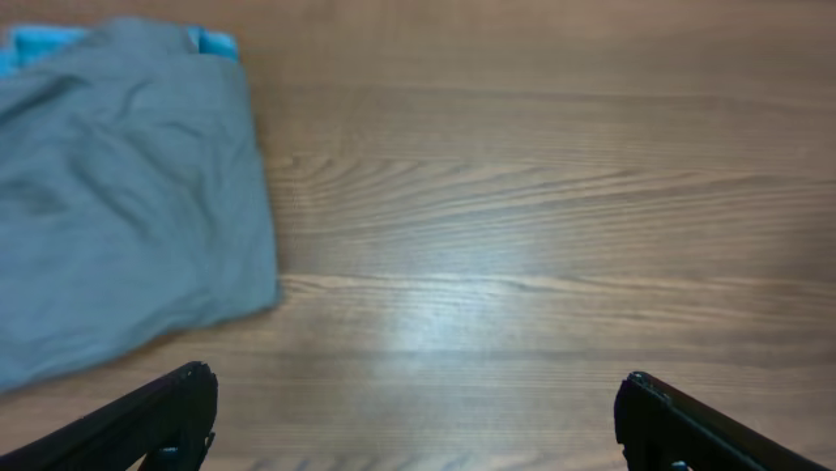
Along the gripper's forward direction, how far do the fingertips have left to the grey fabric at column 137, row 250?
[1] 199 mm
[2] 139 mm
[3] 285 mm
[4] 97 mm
[1] 199 mm

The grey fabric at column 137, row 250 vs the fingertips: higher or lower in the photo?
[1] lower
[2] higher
[2] higher

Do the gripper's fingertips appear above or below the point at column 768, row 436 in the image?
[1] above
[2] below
[1] above

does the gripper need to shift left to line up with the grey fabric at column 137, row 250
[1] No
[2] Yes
[2] Yes

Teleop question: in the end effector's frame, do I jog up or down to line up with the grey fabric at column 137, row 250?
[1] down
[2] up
[1] down

